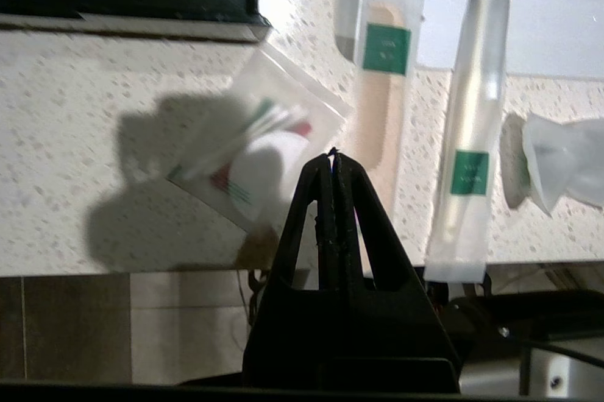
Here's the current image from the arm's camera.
> I'm curious how wide the green label at column 386, row 47 is. No need to be exact.
3 centimeters
> Give me the depth of the white packet at column 457, row 250. No need to be exact.
26 centimeters
> Could you estimate how far the frosted plastic packet at column 568, row 150 is from the camera? No need to be exact.
24 centimeters
> Length of the straight line joining the green label at column 386, row 47 and the white packet at column 457, row 250? No need to be exact.
14 centimeters
